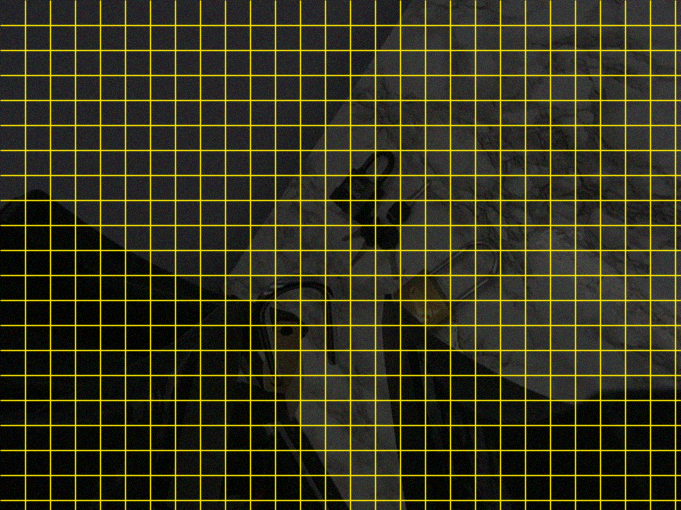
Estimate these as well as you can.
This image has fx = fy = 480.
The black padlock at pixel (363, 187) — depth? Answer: 55.5 centimetres
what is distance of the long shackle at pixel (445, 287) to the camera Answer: 48.1 centimetres
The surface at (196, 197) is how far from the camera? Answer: 65.4 centimetres
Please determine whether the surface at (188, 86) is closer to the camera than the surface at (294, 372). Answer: no
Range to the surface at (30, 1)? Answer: 44.2 centimetres
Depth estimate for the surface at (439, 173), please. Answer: 52.0 centimetres
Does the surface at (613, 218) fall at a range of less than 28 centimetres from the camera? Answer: no
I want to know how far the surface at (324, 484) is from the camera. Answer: 51.8 centimetres
